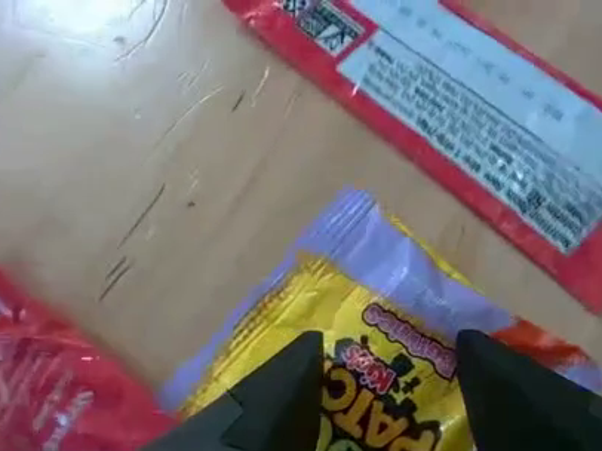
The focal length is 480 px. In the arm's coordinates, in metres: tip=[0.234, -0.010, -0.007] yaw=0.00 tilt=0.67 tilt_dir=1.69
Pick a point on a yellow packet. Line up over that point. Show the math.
Yellow packet: pixel (372, 401)
Spot straight below the gripper: (390, 356)
Offset right in the picture: about -0.005 m
Offset up in the picture: about -0.010 m
Picture right, in the arm's axes = (cos(yaw), sin(yaw)) = (cos(0.00), sin(0.00)) = (1.000, 0.000)
Picture up, in the arm's axes = (-sin(yaw), cos(yaw)) = (0.000, 1.000)
Move = offset right * picture right + offset up * picture up = -0.005 * (1.000, 0.000) + (-0.010) * (0.000, 1.000) = (-0.005, -0.010) m
Goal = tip + move = (0.234, -0.010) + (-0.005, -0.010) = (0.229, -0.020) m
Distance to move = sqrt((-0.005)^2 + (-0.010)^2) = 0.011 m
Lined up already (within 0.02 m)? 0.011 < 0.02, so yes
